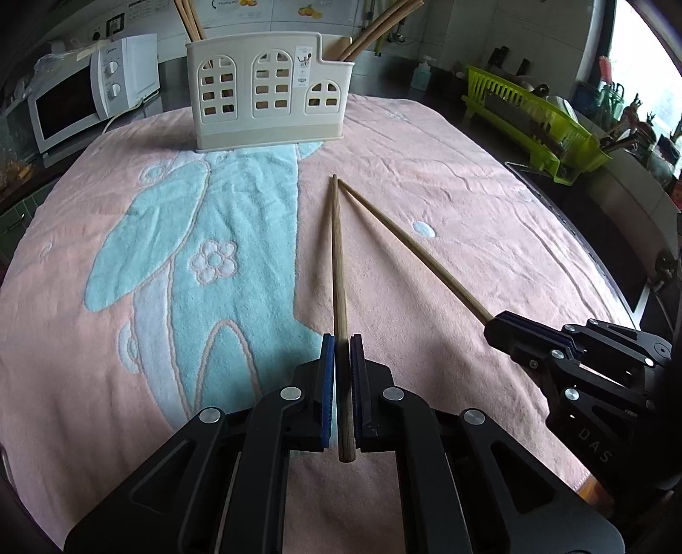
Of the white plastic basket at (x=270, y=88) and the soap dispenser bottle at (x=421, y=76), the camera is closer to the white plastic basket.
